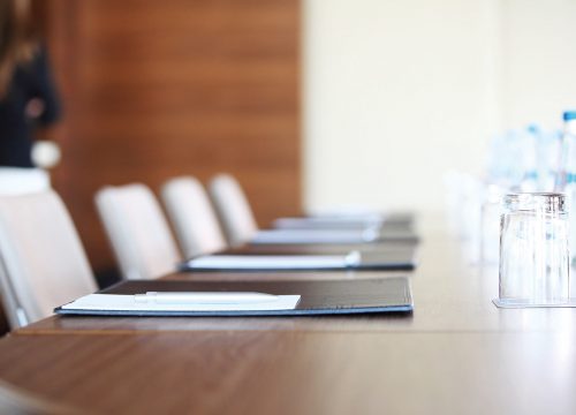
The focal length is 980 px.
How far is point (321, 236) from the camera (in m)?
2.992
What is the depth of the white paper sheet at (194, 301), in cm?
141.8
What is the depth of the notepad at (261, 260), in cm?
214.3
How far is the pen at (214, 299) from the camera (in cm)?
145.0
